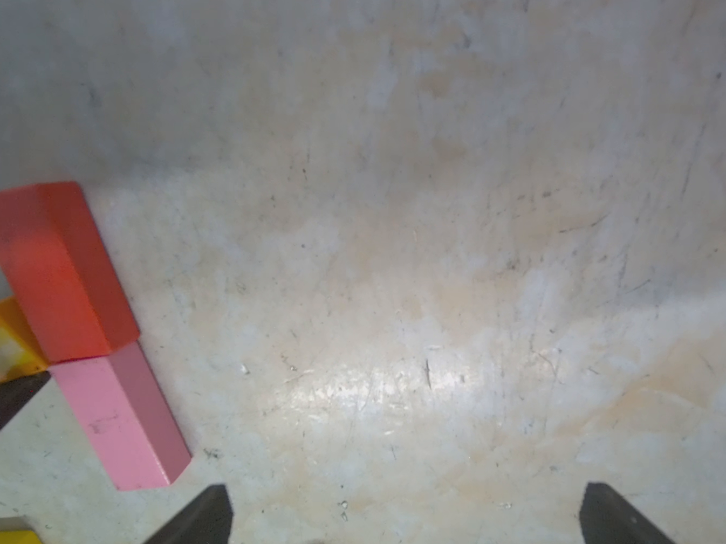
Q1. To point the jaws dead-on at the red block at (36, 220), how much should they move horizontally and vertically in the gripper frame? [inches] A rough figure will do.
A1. 5 in left and 2 in up, roughly.

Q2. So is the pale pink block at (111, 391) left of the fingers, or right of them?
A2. From what I can see, left.

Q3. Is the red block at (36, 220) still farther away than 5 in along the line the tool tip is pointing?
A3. no

